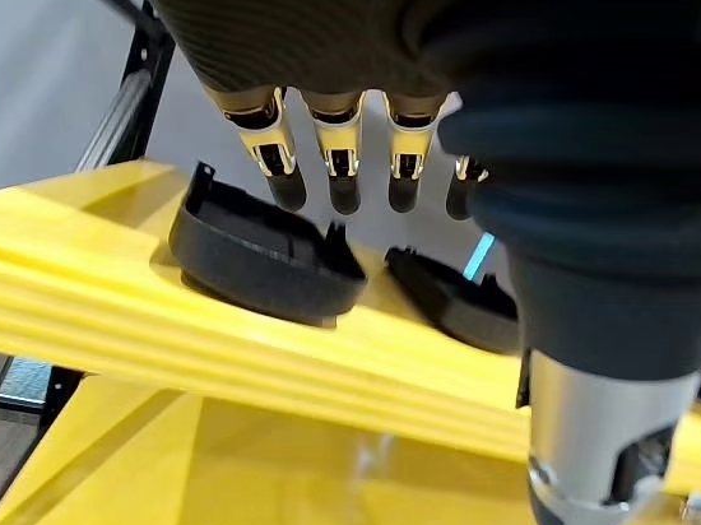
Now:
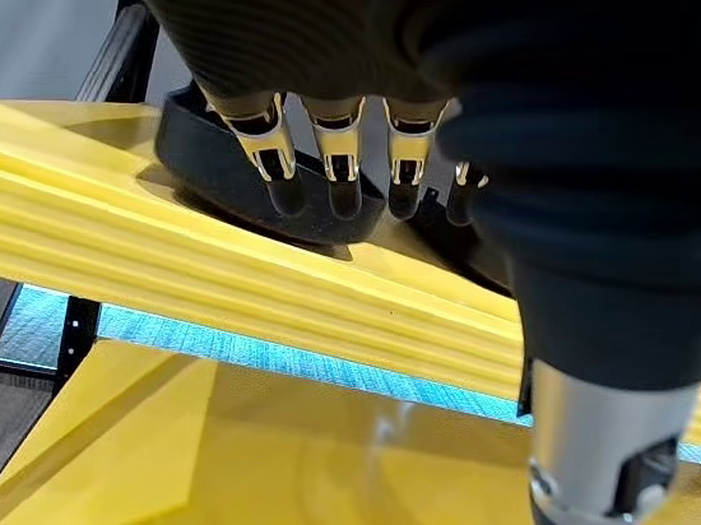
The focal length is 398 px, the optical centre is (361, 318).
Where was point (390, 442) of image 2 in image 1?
[372, 476]
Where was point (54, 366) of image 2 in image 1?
[39, 399]
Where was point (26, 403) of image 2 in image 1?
[9, 437]
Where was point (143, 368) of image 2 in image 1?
[131, 405]
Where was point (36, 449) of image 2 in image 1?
[27, 489]
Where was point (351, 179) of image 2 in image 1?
on the gripper
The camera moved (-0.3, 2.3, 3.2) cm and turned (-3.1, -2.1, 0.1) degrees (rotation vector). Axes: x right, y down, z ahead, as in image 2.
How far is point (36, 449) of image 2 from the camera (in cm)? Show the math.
Same point in image 1: (27, 489)
Lens distortion: small
Without the rotation = (27, 489) rotated by (3.1, 2.1, -0.1) degrees = (58, 460)
Shift in x = 58 - 36 = 22 px
Pixels from centre = 58 - 361 = -303 px
Depth = (focal length * move right - pixels from centre * move ahead) / shift = (398 * (-0.3) - (-303) * 3.2) / 22 = (-119.4 - (-969.6)) / 22 = 850.2 / 22 = 38.6 cm
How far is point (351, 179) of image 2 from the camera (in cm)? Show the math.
Same point in image 1: it moves with the camera, so can't triangulate
Depth: about 18.1 cm
